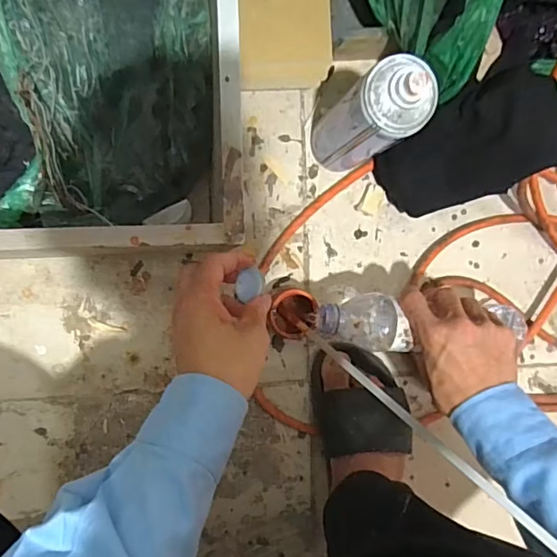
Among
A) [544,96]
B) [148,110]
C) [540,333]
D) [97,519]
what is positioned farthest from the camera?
[540,333]

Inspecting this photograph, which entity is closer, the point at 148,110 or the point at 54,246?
the point at 54,246

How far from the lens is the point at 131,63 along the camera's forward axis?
0.46 metres

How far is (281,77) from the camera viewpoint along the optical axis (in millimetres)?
531

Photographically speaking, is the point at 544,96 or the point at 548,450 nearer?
the point at 548,450

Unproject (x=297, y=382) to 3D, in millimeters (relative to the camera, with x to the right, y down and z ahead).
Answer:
(19, 127, 594)

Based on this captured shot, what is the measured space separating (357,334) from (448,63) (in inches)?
10.42

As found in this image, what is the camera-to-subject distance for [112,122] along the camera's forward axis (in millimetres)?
468

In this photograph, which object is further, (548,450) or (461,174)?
(461,174)

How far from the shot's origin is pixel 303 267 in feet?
1.94

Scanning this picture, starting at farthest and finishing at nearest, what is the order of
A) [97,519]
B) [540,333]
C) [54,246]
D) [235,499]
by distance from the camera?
[540,333] → [235,499] → [54,246] → [97,519]

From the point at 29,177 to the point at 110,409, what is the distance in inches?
10.42

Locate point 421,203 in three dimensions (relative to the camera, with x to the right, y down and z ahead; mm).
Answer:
(150, -76, 578)

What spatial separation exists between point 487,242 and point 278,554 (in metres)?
0.46

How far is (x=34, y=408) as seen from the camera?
0.53m

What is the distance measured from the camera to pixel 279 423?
0.59m

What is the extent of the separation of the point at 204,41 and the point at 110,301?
0.28m

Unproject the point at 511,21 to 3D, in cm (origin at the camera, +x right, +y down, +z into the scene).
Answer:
(21.0, -23.2, 52.2)

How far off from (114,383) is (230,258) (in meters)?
0.24

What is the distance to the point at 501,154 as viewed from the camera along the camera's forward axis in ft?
1.72

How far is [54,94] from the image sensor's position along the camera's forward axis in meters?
0.47

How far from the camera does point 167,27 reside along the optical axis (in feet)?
1.52

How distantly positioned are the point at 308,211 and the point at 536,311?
1.018 feet
